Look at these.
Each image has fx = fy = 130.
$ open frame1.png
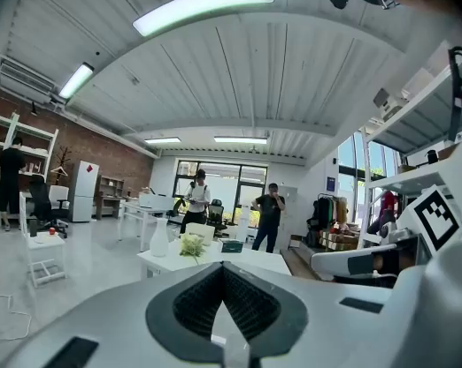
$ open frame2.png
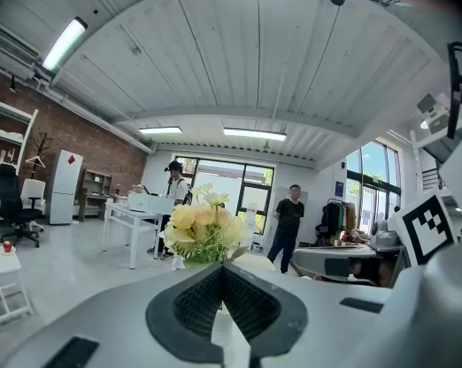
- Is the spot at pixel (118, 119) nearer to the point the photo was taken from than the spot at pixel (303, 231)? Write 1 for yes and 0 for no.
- 1
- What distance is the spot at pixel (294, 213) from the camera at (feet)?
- 6.5 feet
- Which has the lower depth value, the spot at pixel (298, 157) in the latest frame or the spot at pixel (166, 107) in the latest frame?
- the spot at pixel (166, 107) in the latest frame
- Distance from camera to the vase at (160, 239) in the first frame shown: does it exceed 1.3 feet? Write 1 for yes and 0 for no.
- 1
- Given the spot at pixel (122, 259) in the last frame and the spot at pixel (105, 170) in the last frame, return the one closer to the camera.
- the spot at pixel (122, 259) in the last frame
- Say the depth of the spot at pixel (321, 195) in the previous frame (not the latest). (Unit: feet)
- 12.3 feet
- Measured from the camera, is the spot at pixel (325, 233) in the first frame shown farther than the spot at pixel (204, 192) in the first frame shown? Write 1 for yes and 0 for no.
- 1
